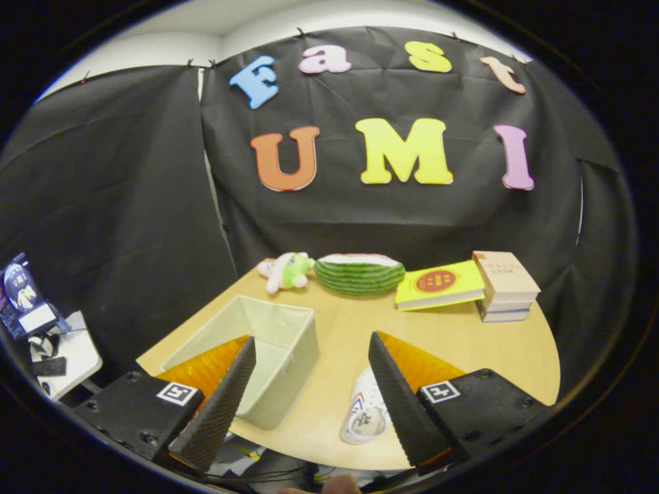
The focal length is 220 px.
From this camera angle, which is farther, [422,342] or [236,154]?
[236,154]

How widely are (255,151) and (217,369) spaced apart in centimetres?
99.1

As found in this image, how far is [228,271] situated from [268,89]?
43.67 inches

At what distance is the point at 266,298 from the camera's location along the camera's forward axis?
0.735m

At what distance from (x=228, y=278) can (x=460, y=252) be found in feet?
3.917

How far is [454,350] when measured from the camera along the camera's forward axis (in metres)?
0.435

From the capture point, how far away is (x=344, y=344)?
515 millimetres

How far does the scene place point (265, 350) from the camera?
0.491 m

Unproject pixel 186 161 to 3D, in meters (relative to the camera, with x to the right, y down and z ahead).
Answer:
(-0.663, -0.470, 0.805)

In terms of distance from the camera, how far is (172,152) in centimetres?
73.0

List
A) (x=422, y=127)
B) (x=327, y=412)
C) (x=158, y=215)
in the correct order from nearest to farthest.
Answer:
1. (x=327, y=412)
2. (x=422, y=127)
3. (x=158, y=215)

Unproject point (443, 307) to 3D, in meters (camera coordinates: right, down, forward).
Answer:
(0.370, 0.217, 0.616)

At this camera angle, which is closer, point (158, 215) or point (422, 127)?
point (422, 127)

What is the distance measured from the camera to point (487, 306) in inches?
19.40

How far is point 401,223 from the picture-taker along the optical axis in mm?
824

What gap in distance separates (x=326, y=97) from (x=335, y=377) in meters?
1.049

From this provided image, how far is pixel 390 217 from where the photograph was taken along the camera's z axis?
830mm
